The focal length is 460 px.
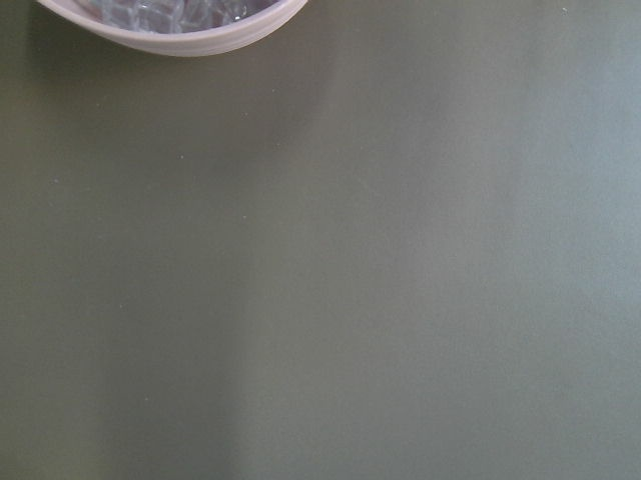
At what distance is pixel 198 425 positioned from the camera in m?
0.31

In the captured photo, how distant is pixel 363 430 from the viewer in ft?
1.05

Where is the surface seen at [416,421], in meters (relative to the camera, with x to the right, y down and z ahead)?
(0.066, 0.127, 0.322)

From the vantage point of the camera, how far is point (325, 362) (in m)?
0.32

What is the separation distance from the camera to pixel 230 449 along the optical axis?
0.32 m

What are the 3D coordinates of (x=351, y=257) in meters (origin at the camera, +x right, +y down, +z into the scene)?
(0.020, 0.013, 0.317)

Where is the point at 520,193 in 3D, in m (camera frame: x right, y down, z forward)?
(0.139, -0.031, 0.323)

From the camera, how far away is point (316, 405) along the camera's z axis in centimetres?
31.8

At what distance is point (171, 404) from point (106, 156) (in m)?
0.17

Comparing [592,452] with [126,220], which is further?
[592,452]

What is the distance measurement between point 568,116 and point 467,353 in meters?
0.18

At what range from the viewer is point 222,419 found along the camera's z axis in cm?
31.4

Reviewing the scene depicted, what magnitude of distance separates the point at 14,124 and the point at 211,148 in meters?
0.13

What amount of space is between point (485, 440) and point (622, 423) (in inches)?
4.01

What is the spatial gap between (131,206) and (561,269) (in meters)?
0.30

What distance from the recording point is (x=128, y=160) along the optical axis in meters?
0.31

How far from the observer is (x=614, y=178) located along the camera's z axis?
12.88 inches

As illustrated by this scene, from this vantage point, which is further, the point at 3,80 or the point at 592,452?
the point at 592,452

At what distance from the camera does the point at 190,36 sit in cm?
21.9

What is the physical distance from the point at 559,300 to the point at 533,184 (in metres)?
0.08
